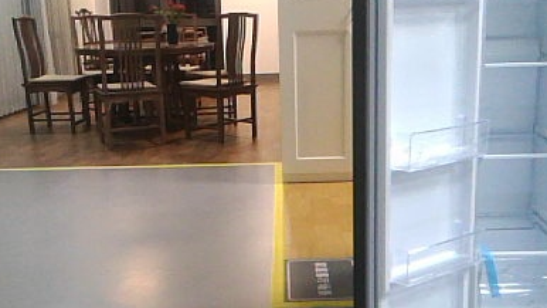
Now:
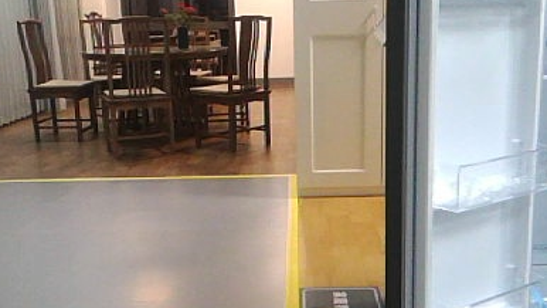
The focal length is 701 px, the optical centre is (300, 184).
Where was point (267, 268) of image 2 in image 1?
[254, 243]
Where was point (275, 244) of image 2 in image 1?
[262, 223]
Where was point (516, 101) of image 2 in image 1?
[461, 83]
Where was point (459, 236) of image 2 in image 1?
[414, 194]
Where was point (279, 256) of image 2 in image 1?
[265, 233]
